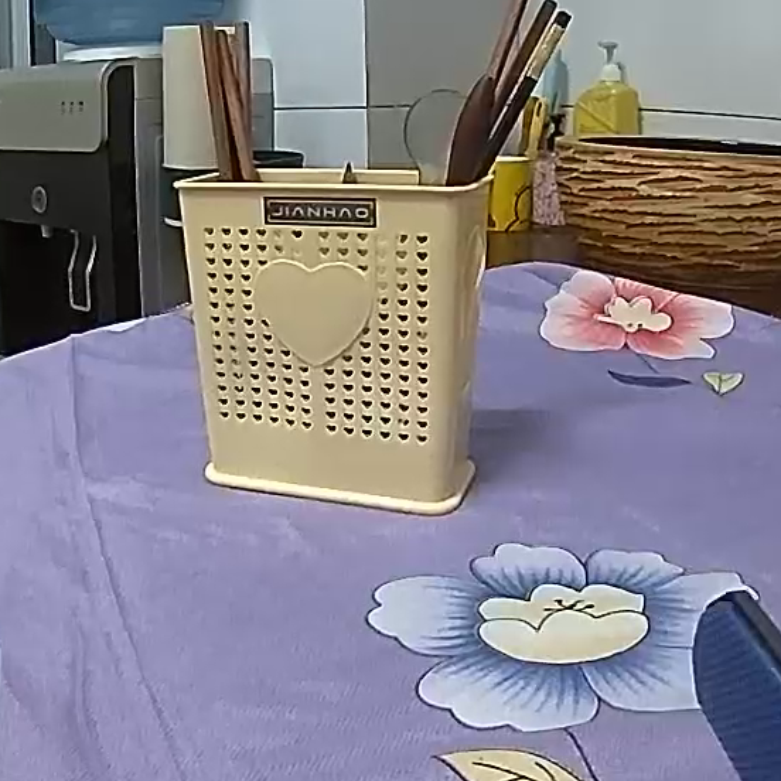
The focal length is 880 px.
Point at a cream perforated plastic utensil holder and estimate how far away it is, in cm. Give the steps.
Pixel: (337, 306)
Endpoints: (195, 332), (474, 344)
Size in the image = sqrt((474 - 195)^2 + (344 - 332)^2) = 279 px
Physical size ≈ 13.4 cm
Depth = focal length * physical size / size in the image = 880 * 13.4 / 279 = 42.3 cm
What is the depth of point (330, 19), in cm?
106.3
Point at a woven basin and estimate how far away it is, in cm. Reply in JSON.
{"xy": [682, 210], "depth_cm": 81.3}
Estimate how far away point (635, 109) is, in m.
1.20
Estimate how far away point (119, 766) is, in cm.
24.2
